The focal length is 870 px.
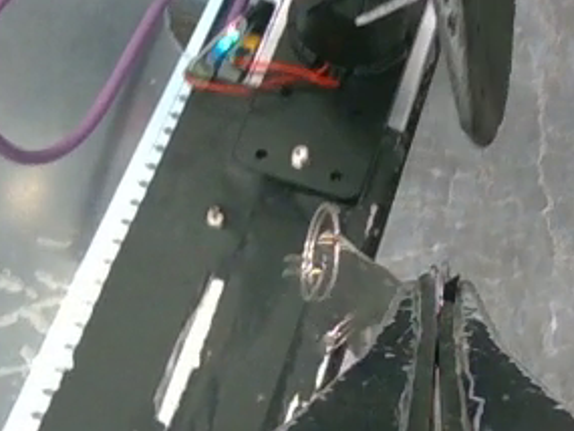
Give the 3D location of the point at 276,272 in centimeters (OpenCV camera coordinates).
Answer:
(-0.3, 2.8, 43.7)

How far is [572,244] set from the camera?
441 millimetres

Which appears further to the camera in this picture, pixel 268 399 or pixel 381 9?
pixel 268 399

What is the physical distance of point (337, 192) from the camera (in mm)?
448

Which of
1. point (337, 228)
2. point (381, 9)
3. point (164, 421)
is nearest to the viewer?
point (381, 9)

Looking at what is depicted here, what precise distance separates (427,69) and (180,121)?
140mm

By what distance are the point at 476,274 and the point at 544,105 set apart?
112mm

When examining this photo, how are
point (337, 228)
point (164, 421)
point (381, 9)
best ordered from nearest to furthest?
point (381, 9) < point (164, 421) < point (337, 228)

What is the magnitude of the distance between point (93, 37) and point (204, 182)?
109 mm

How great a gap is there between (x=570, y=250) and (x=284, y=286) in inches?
5.87

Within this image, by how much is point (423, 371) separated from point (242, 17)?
0.424 metres

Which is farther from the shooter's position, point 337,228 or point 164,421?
point 337,228

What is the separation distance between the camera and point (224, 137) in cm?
46.6

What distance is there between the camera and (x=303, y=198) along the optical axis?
45.3cm

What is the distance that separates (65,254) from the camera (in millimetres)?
445

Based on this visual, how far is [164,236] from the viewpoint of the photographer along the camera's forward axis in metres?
0.445

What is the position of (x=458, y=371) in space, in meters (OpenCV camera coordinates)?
(0.020, 0.018, 0.099)

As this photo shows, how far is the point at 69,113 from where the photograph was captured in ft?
1.566

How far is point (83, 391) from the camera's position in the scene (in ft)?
1.369

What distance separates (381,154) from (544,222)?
9.4cm

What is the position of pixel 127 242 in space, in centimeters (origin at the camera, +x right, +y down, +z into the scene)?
(-7.4, 1.3, 44.5)

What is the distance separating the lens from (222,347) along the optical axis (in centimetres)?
42.4
